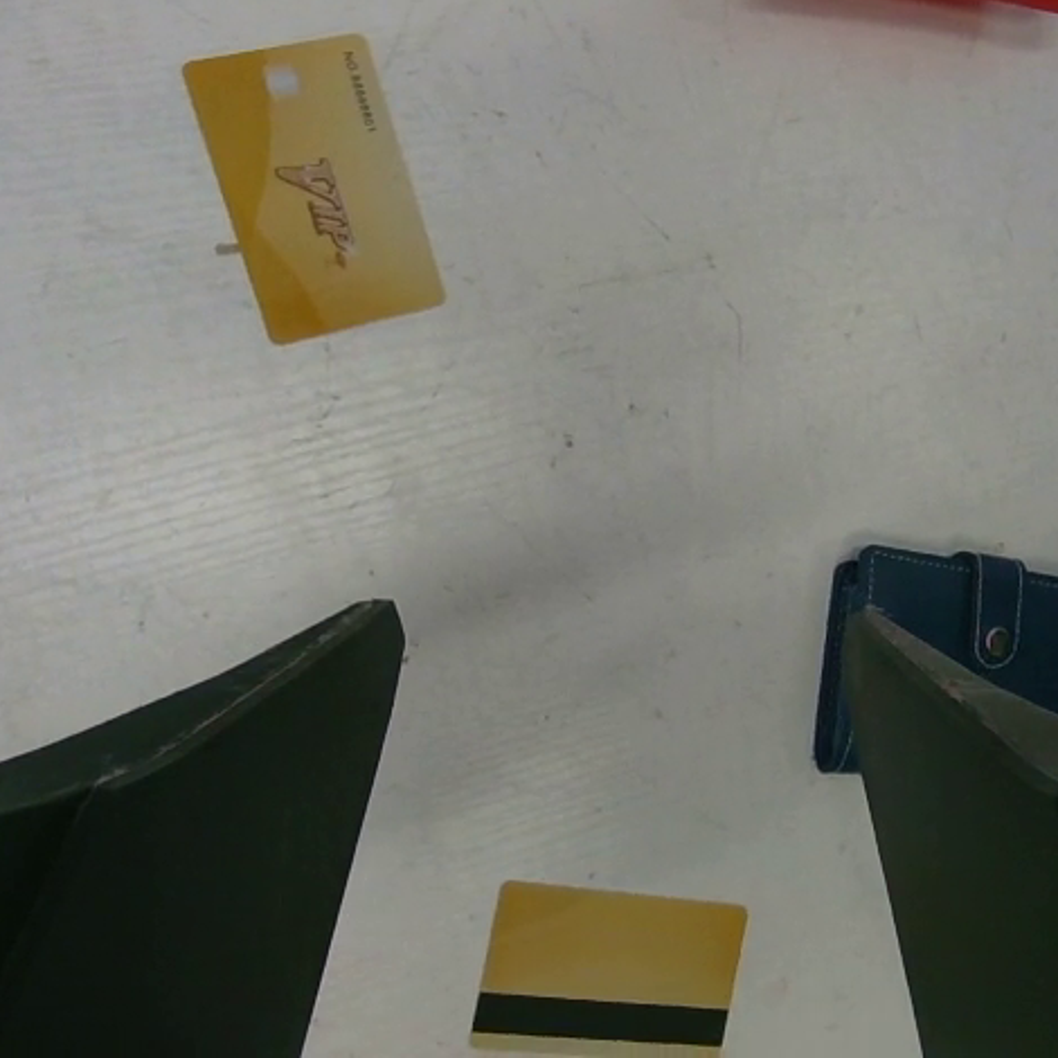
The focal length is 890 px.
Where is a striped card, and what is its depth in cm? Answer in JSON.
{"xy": [608, 971], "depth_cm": 28.8}
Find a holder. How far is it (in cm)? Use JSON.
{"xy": [971, 642], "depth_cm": 29.9}
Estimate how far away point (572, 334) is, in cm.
28.4
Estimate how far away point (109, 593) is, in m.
0.25
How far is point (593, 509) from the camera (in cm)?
28.6
